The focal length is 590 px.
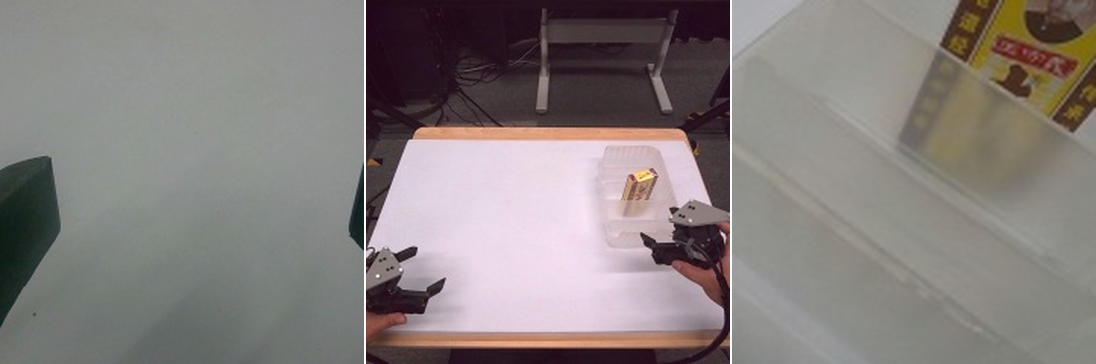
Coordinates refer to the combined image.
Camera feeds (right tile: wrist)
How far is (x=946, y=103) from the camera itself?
21.6cm

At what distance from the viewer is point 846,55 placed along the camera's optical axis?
226 mm

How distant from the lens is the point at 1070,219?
22.6 centimetres

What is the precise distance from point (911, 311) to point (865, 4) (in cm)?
10.9

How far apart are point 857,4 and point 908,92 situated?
0.128 feet

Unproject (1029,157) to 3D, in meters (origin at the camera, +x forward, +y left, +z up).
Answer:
(0.214, -0.041, 0.009)

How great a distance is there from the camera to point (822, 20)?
208 mm

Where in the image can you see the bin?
(994,219)

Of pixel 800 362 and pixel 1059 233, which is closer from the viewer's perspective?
pixel 800 362

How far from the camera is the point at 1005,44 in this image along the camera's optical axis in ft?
0.636

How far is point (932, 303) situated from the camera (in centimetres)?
14.3

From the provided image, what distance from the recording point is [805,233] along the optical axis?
0.155 meters

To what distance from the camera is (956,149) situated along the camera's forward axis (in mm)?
231

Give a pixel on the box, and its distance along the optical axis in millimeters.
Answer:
(1067,14), 180 millimeters

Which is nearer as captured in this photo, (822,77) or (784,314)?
(784,314)

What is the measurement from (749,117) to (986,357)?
0.108m

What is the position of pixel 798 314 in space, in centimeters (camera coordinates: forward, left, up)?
(20.8, 4.1, -4.6)

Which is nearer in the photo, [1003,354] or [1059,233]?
[1003,354]

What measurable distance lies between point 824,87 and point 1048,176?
99 millimetres
